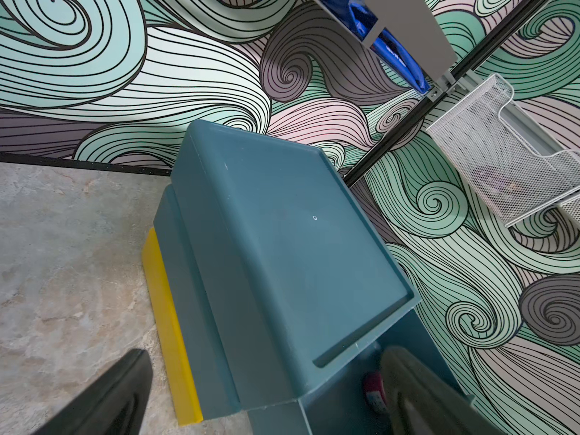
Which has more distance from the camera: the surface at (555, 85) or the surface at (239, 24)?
the surface at (555, 85)
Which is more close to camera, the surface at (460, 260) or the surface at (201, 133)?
the surface at (201, 133)
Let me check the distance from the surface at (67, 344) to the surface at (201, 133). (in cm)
26.1 centimetres
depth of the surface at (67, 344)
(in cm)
24.1 centimetres
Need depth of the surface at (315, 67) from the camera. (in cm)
47.5 centimetres
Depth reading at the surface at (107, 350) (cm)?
25.8 centimetres
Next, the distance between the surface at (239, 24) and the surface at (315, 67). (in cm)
17.1 centimetres
